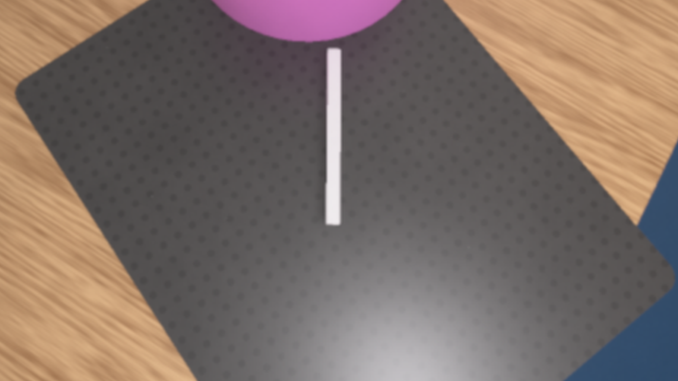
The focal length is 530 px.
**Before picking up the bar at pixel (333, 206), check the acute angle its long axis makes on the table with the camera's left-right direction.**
90°

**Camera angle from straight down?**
9°

